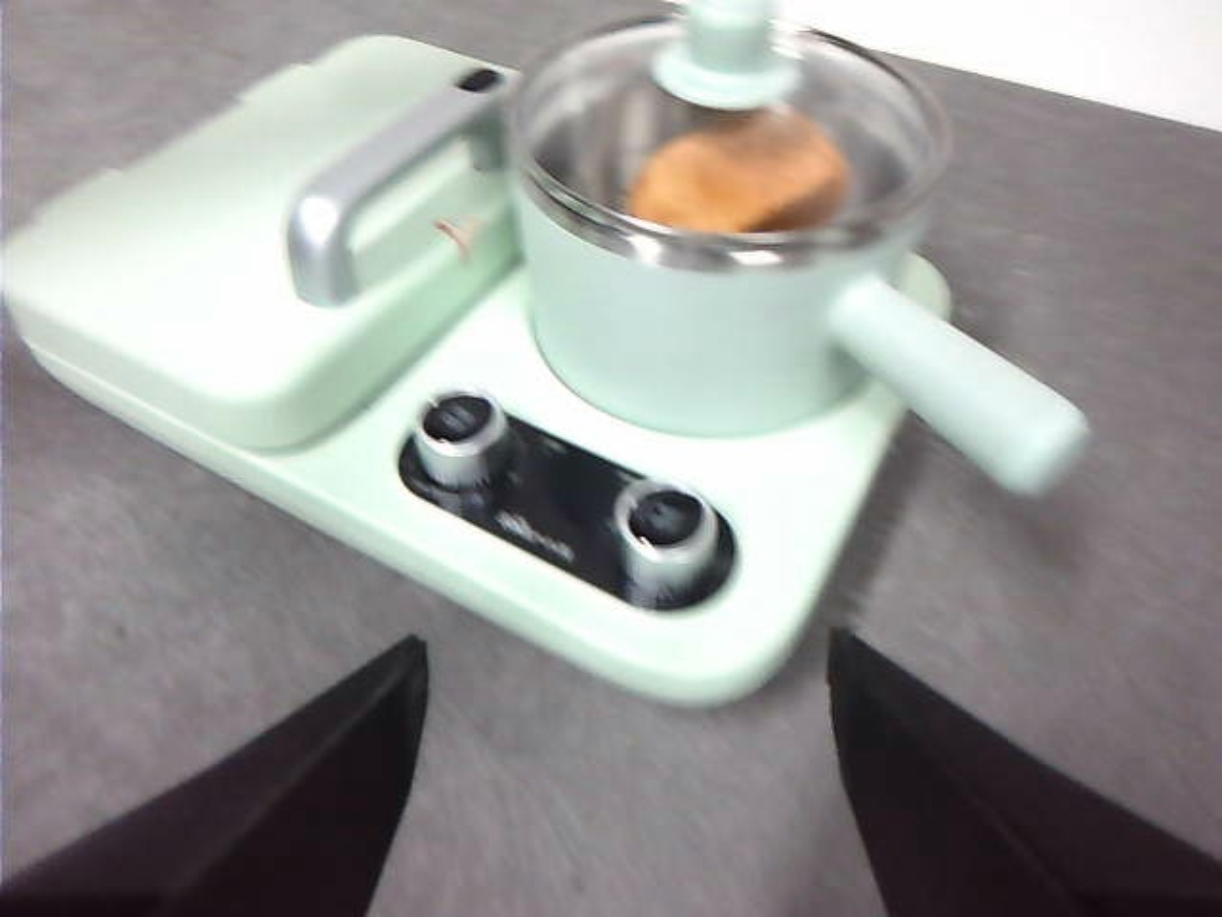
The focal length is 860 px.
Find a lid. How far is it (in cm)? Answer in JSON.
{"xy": [579, 86], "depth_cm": 34.6}
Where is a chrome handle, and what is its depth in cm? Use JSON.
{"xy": [329, 205], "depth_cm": 31.5}
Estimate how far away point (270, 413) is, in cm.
31.2
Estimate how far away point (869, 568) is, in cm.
36.3
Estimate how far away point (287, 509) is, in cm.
33.8
